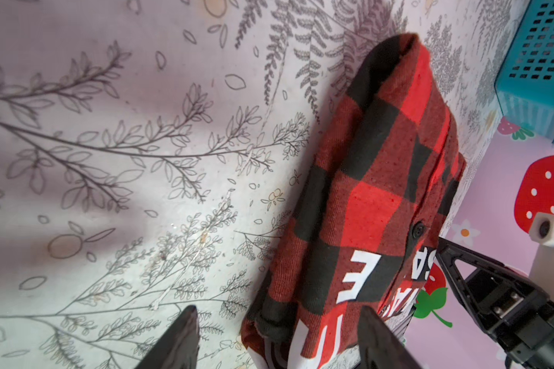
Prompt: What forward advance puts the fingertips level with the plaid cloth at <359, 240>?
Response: Ignoring sideways offset, the plaid cloth at <359, 240> is ahead of the fingertips along the gripper's pointing direction by 4.8cm.

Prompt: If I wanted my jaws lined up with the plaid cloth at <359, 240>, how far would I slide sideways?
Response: The side-to-side move that centers the gripper on the plaid cloth at <359, 240> is 4.3cm to the right.

